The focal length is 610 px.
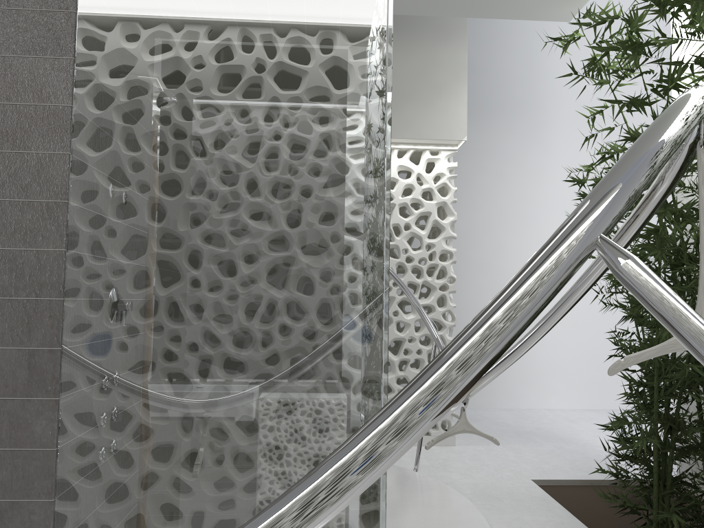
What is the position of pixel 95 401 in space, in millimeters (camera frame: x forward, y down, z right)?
(1639, 371, -688)

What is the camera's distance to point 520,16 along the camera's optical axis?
5.35m

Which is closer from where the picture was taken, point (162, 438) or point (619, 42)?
point (162, 438)

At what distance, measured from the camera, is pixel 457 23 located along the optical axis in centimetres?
618

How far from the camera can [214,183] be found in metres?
1.69

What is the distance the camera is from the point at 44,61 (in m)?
1.68

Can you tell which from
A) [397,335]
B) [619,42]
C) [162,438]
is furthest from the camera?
[397,335]

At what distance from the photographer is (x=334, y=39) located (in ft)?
5.69

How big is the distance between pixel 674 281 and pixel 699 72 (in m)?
1.36

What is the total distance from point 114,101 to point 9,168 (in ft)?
1.10

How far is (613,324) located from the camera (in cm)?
882

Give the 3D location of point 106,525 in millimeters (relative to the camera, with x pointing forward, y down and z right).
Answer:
(1623, 696, -653)

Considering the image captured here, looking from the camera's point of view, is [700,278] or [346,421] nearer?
[700,278]

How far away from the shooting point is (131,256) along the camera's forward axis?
5.47ft

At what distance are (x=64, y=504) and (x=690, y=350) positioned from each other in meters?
1.56

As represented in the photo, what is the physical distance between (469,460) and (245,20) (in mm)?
4966

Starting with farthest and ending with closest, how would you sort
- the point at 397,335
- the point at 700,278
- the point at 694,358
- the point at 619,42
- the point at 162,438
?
the point at 397,335
the point at 694,358
the point at 619,42
the point at 162,438
the point at 700,278

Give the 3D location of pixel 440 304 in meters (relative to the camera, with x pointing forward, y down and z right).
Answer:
(6.73, 0.44, 0.97)

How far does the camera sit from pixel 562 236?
2.77ft

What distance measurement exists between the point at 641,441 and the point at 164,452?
2889 mm

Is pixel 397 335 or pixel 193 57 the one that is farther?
pixel 397 335

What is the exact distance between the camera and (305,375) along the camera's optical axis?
1.67 metres

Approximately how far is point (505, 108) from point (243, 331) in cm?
807
